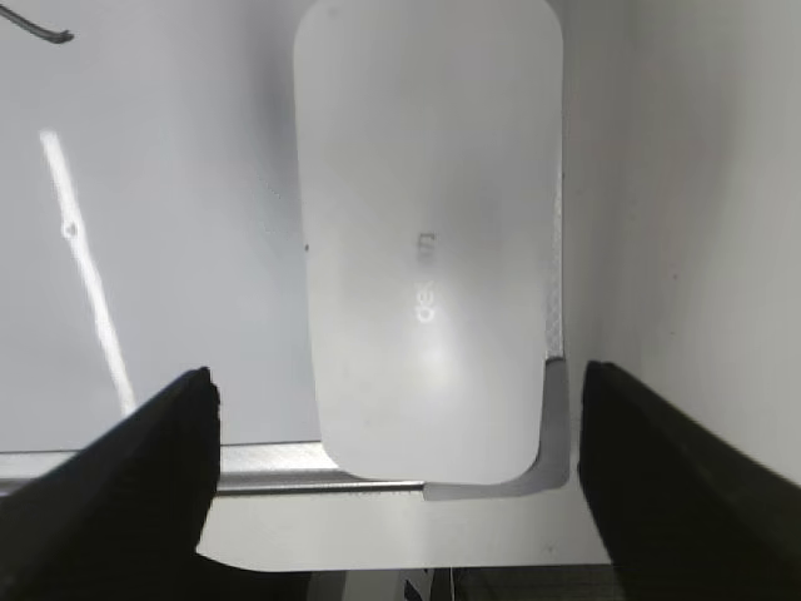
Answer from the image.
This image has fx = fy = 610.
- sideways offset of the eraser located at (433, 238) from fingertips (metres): 0.01 right
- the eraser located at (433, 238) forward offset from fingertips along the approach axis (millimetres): 45
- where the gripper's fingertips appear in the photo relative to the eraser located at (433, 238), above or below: below
